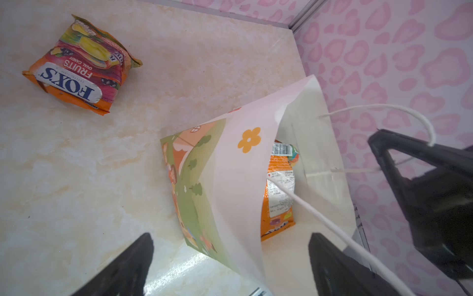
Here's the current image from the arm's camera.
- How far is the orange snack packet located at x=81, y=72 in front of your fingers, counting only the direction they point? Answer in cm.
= 23.3
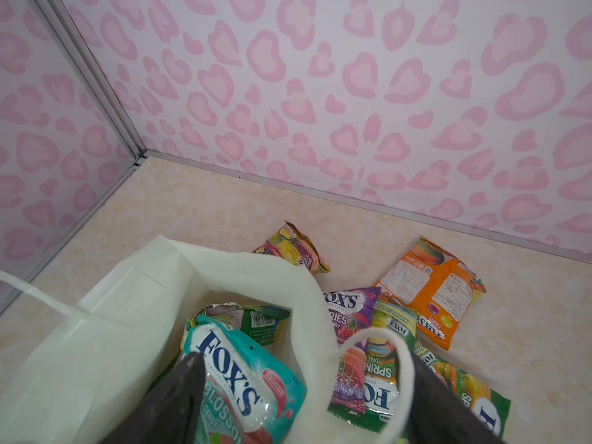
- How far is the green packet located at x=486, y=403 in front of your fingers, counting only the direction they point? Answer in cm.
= 13.3
